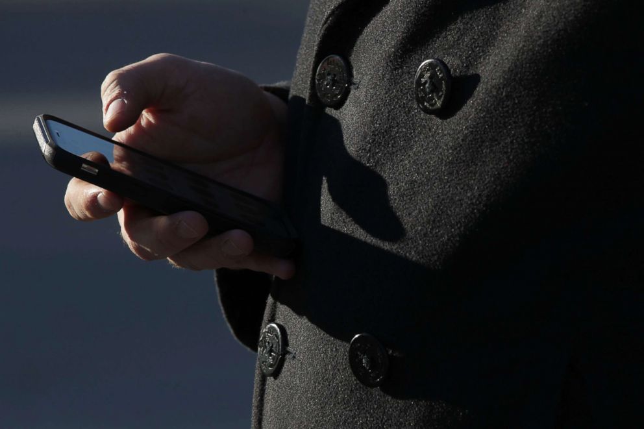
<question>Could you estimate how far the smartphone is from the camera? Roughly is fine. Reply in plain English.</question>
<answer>The estimated depth of the smartphone from the camera is 629 mm.</answer>
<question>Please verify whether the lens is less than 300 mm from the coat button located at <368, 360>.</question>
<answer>no</answer>
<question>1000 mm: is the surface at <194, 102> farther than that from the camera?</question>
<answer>no</answer>
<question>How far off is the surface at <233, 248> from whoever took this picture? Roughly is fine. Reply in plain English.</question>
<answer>From the viewpoint of this photo, the surface at <233, 248> is 627 mm away.</answer>
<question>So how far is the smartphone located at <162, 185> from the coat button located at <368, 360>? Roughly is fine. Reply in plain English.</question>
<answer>Measured point to point, the smartphone located at <162, 185> and the coat button located at <368, 360> are 145 mm apart.</answer>
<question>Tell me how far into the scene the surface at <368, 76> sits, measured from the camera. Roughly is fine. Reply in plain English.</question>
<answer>The depth of the surface at <368, 76> is 607 mm.</answer>
